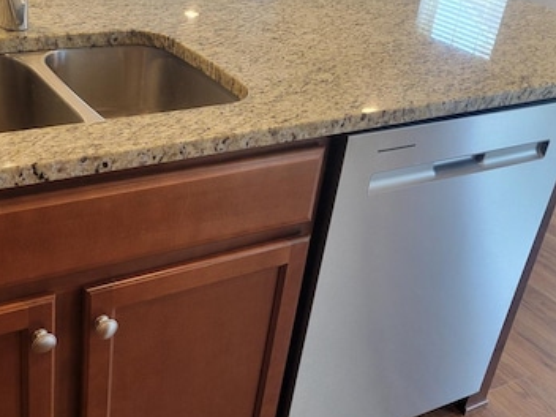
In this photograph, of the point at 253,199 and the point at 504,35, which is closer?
the point at 253,199

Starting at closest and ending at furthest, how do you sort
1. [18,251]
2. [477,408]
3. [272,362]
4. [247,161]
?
[18,251] → [247,161] → [272,362] → [477,408]

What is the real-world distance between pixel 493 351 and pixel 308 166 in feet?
3.08

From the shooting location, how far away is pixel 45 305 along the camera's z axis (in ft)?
3.37

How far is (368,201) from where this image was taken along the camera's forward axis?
133 centimetres

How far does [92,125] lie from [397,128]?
53 cm

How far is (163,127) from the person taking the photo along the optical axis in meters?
1.03

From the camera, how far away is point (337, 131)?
116cm

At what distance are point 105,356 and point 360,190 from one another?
1.71 feet

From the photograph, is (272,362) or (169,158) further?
(272,362)

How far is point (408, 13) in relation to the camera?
5.79ft

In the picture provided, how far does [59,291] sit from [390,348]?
0.82 m

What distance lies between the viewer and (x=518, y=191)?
5.25ft

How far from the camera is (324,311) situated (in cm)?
143

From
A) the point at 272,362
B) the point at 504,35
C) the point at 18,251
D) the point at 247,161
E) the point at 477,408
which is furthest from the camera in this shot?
the point at 477,408

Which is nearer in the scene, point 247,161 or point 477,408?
point 247,161

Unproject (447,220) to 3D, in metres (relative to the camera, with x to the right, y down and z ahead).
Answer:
(0.33, 0.02, 1.50)

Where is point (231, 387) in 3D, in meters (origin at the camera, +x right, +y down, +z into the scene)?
(-0.09, 0.34, 1.40)

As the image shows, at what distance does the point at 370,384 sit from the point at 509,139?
0.60 m

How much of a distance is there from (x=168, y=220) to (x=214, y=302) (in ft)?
0.73

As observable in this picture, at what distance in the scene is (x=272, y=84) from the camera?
4.03 feet

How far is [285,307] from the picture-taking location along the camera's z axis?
4.48 feet

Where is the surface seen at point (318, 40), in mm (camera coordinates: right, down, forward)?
(78, -332, 1474)
